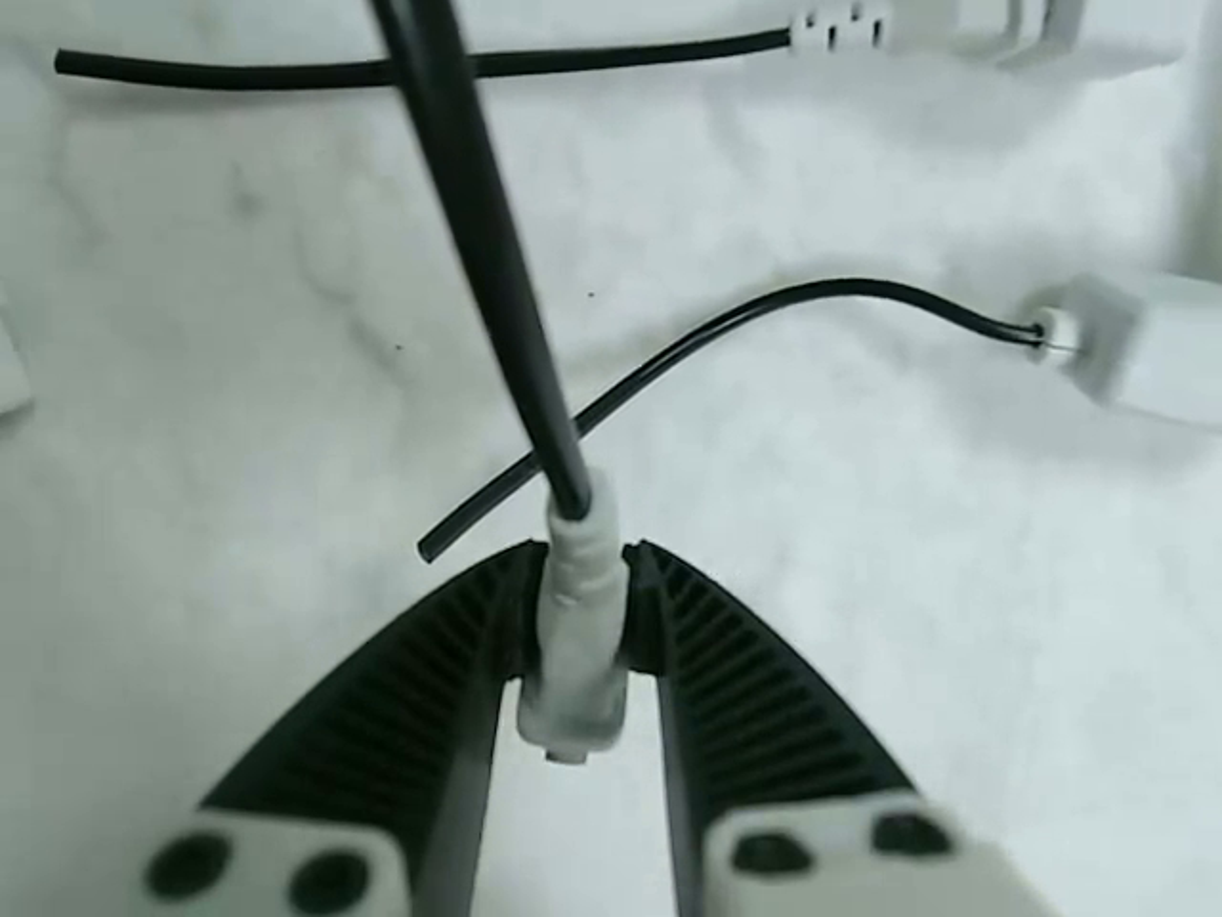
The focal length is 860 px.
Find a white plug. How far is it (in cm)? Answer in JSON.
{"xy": [569, 671], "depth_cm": 12.0}
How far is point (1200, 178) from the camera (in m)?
0.155
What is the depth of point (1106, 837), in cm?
18.8
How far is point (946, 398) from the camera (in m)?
0.167
